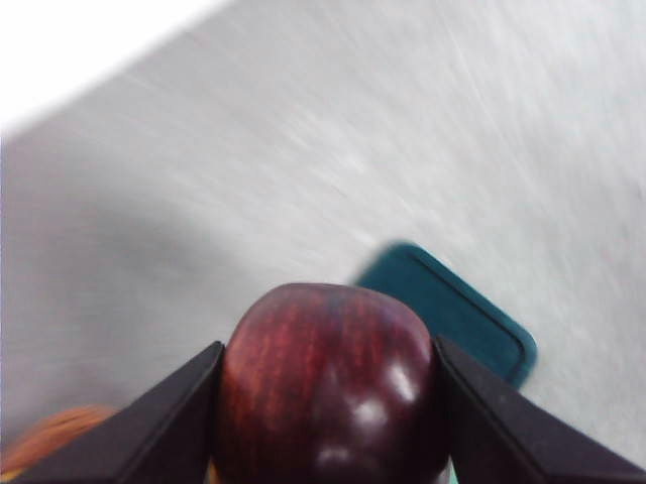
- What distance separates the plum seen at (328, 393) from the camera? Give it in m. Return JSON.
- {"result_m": 0.086}
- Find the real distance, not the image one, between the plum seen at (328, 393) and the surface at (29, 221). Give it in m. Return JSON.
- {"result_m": 0.439}
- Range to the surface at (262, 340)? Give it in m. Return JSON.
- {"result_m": 0.100}
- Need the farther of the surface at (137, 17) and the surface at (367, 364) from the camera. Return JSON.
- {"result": "surface at (137, 17)"}
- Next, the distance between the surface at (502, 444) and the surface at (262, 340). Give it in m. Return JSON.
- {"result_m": 0.050}
